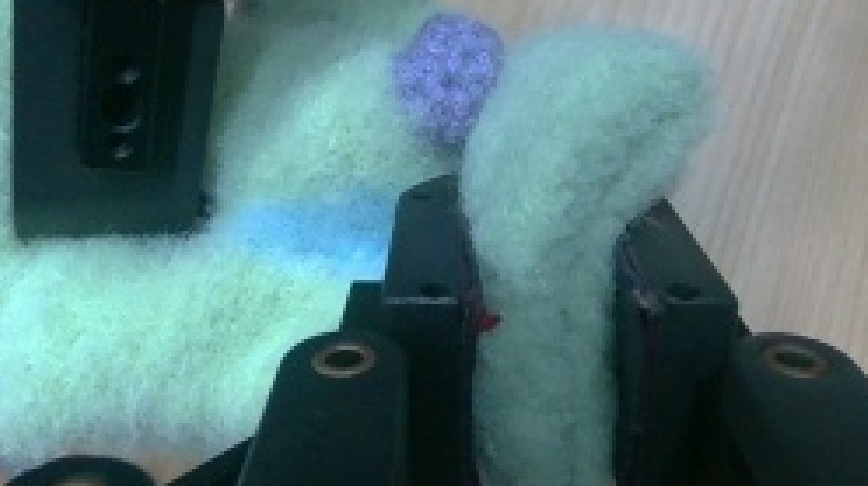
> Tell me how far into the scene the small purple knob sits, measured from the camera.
10 cm
